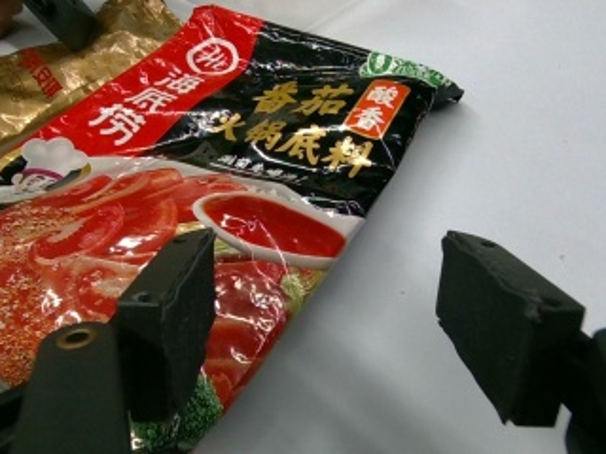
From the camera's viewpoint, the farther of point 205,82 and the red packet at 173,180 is point 205,82.
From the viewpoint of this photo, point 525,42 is 0.246 m away.
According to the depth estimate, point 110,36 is 0.219 m from the camera.
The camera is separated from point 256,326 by 0.116 m.
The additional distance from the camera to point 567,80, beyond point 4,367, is 0.120 m.
